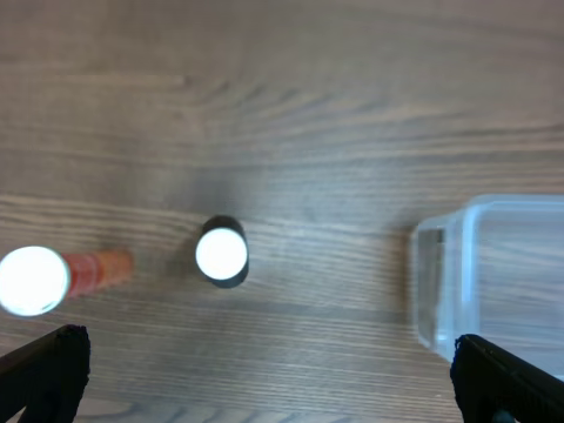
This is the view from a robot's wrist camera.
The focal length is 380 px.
Which is at less depth: the spot at (x=532, y=99) or the spot at (x=103, y=241)? -> the spot at (x=103, y=241)
What distance is the spot at (x=226, y=353) from the camera at, in cm? -> roughly 32.1 centimetres
Find the distance between the spot at (x=239, y=290) and the camera. (Unit: cm) -> roughly 32.7 centimetres
